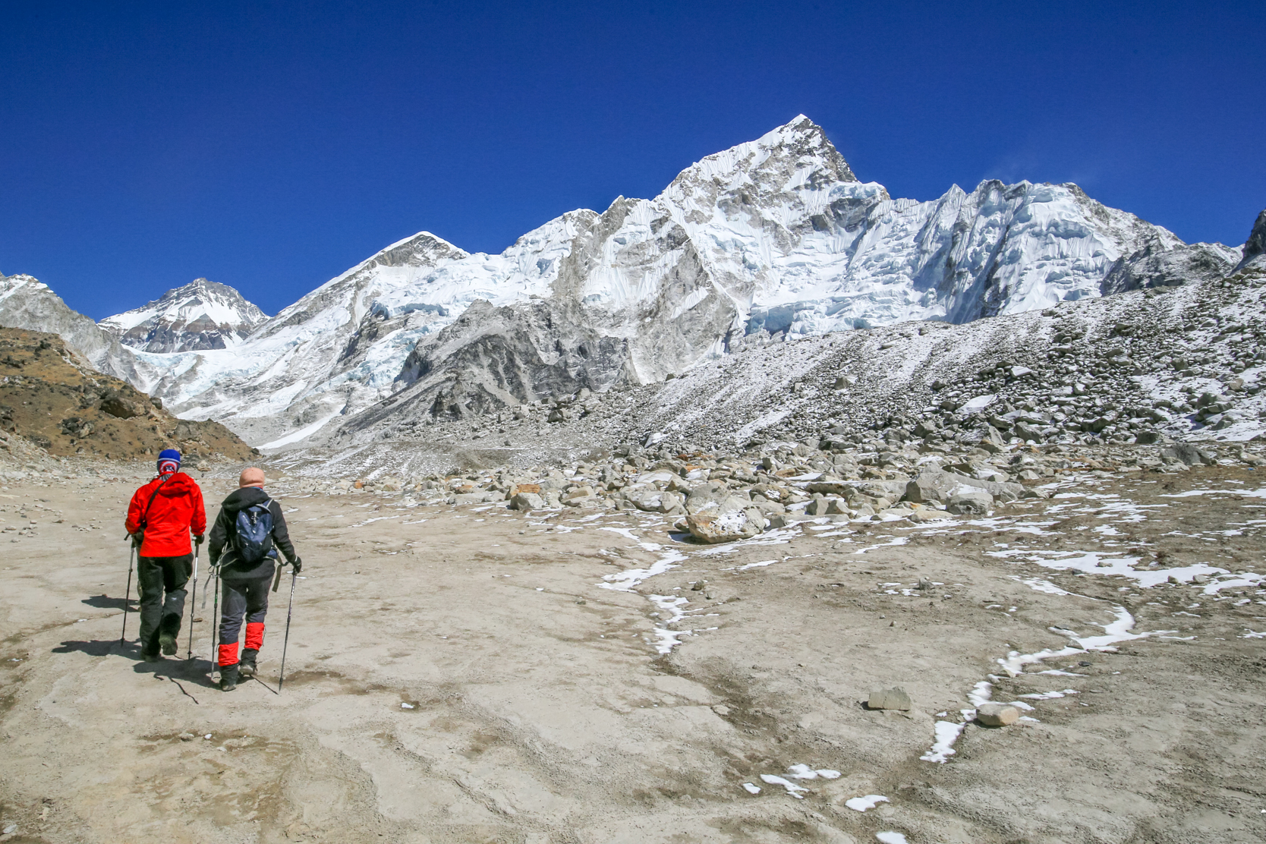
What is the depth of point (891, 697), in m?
5.629
